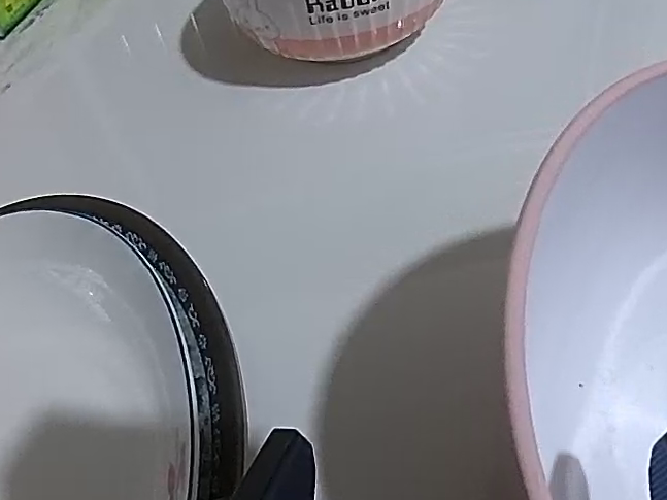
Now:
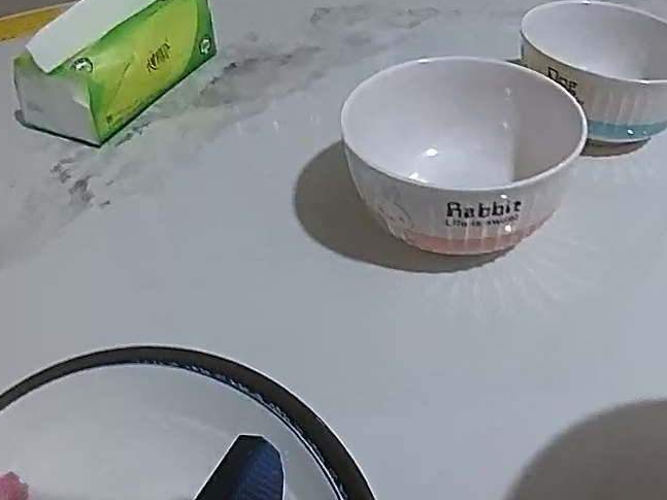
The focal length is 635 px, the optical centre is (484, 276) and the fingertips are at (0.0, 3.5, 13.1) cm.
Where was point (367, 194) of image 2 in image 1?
[233, 10]
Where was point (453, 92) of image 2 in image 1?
out of view
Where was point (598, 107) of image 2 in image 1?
out of view
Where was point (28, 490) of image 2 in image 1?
out of view
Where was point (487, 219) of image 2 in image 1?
[353, 10]
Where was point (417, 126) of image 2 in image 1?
out of view
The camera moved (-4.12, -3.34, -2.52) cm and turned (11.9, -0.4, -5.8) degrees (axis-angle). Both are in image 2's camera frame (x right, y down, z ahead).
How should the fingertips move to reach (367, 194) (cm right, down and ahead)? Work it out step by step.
Same point in image 1: (233, 10)
Lens distortion: too large to triangulate
Estimated depth ≈ 27.2 cm
Right of the camera = (x - centre x) × depth / focal length = (367 - 484) × 27.2 / 635 = -5.0 cm
Down from the camera = (y - centre y) × depth / focal length = (194 - 276) × 27.2 / 635 = -3.5 cm
Offset = (right, down, depth) - fingertips = (-5.0, -3.5, 27.2) - (0.0, 3.5, 13.1) = (-5.0, -7.0, 14.1) cm
If I closed now, would that point be between the fingertips? no
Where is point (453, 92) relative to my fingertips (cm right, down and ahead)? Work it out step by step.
Same point in image 1: out of view, so can't triangulate
Estimated depth ≈ 32.7 cm
Right of the camera ≈ -1.6 cm
Down from the camera ≈ -9.8 cm
Offset = (right, down, depth) - fingertips = (-1.6, -9.8, 32.7) - (0.0, 3.5, 13.1) = (-1.6, -13.3, 19.6) cm
If I closed now, would that point be between the fingertips? no
